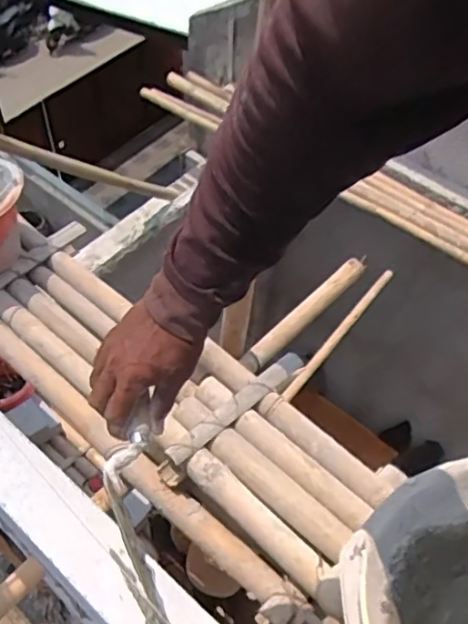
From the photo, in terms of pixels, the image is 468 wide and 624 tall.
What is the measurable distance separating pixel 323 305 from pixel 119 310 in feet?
1.716

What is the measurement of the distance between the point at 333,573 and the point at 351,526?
0.110 meters

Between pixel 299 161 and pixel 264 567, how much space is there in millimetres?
807

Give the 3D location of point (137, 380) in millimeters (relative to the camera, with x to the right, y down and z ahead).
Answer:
(-87, 61, 509)

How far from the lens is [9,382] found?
2448 millimetres

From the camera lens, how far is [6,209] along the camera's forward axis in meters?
1.305

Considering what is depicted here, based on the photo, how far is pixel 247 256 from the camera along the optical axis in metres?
0.496

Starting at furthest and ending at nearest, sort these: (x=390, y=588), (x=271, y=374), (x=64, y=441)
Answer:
(x=64, y=441) > (x=271, y=374) > (x=390, y=588)

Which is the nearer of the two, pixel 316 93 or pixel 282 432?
pixel 316 93

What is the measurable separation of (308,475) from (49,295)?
0.759 metres

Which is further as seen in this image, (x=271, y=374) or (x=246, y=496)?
(x=271, y=374)

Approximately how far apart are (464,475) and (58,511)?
42.7 cm

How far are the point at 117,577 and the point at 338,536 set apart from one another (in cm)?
56.0

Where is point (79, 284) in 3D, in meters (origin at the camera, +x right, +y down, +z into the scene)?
(-0.382, -0.064, 1.426)

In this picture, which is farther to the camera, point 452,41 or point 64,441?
point 64,441

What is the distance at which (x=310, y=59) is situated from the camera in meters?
0.385

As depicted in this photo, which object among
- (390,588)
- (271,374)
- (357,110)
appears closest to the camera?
(357,110)

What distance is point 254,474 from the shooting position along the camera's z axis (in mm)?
1059

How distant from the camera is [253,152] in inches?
16.88

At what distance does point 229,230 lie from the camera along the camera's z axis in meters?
0.478

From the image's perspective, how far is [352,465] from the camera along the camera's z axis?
1117mm

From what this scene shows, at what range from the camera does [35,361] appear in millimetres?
1257

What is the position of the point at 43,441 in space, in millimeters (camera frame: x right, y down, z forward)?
(-798, 539, 2315)
